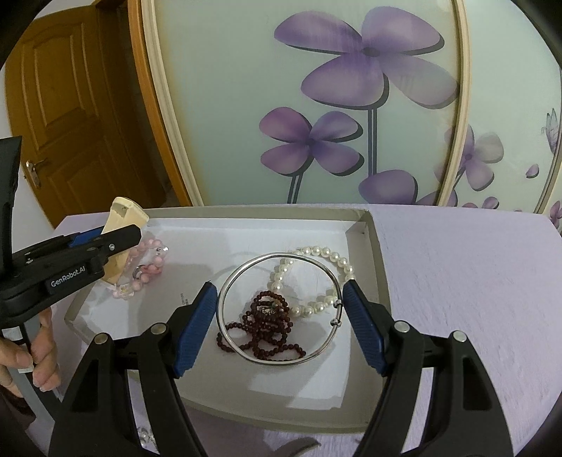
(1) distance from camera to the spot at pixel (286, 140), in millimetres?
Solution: Somewhere near 535 mm.
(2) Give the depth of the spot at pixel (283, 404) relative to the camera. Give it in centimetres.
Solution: Close to 10.7 cm.
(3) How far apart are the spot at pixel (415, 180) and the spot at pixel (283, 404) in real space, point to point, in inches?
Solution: The distance is about 25.5 in.
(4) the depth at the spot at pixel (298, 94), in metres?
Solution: 0.447 m.
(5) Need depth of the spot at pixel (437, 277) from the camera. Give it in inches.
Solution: About 6.3 in.
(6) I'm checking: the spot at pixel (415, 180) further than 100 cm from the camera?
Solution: no
